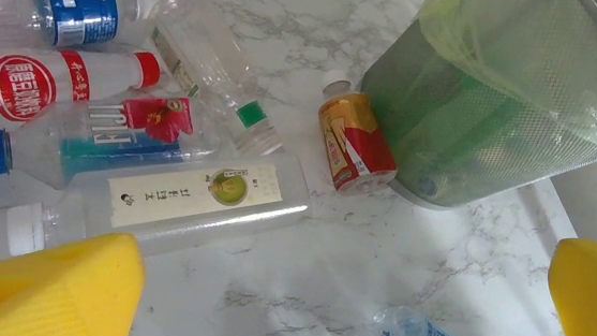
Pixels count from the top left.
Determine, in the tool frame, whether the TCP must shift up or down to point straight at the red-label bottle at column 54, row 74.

down

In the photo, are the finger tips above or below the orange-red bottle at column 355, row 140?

below

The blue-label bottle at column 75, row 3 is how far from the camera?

32.0 cm

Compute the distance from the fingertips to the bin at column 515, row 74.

27.9 cm

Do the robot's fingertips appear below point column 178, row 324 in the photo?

no

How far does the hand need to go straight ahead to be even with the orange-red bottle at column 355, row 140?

28.8 cm

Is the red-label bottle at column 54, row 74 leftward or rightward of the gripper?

left

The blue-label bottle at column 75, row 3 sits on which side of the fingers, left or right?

left

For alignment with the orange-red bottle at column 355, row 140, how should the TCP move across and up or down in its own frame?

right by 0.7 cm, down by 14.4 cm

